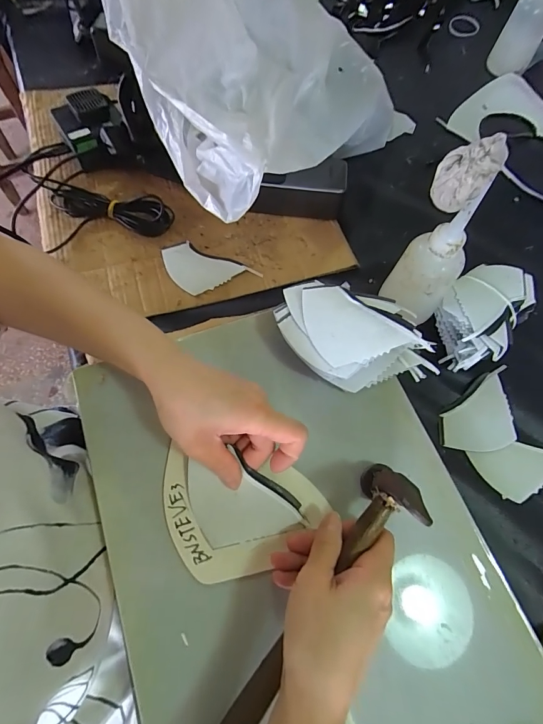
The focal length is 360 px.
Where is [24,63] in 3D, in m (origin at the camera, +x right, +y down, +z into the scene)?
(-0.389, -0.471, 0.573)

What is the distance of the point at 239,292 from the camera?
16.89 inches

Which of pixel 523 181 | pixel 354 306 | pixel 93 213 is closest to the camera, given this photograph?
pixel 354 306

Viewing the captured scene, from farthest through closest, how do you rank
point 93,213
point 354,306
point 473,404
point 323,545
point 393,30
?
point 393,30, point 93,213, point 473,404, point 354,306, point 323,545

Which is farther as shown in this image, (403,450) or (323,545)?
(403,450)

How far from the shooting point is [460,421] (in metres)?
0.381

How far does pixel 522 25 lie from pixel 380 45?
0.733 ft

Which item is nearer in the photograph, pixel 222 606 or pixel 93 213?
pixel 222 606

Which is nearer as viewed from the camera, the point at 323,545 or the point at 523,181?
the point at 323,545

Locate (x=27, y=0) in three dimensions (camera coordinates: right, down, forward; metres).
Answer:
(-0.401, -0.595, 0.599)

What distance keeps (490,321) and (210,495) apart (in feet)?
1.044

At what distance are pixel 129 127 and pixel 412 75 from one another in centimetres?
51.4

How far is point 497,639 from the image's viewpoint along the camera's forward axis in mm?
278

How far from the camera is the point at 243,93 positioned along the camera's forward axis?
0.379m

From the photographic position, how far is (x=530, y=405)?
394 millimetres

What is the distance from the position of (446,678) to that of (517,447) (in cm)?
21.9

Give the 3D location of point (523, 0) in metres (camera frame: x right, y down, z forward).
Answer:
(0.388, -0.558, 0.560)

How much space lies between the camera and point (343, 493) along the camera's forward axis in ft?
1.026

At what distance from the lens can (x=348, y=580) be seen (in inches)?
9.14

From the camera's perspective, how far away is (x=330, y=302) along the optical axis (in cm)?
32.5

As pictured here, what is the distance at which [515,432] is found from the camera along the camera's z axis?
38.2 centimetres

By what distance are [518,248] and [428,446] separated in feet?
1.081

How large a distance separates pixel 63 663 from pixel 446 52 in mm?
934
